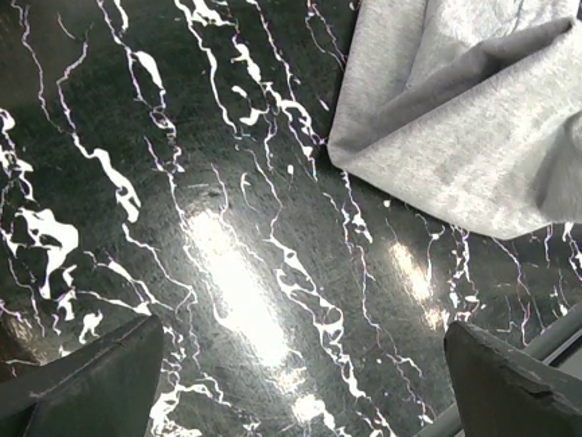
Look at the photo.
depth from camera for the grey cloth at (475, 86)

348 millimetres, roughly.

What is the lateral distance, with direction, from the gripper tips to the grey cloth at (475, 86)?

Estimate: 110 millimetres right.

